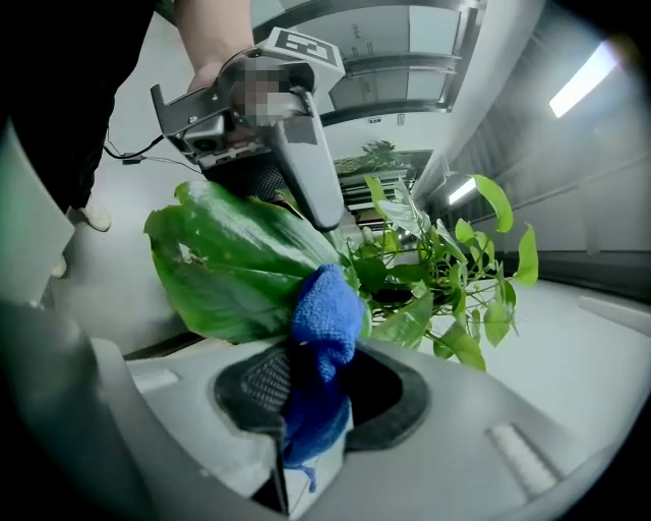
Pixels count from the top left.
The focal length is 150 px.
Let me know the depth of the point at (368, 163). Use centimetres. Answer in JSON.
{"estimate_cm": 252.7}

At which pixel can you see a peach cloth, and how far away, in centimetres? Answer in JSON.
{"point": null, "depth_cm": null}

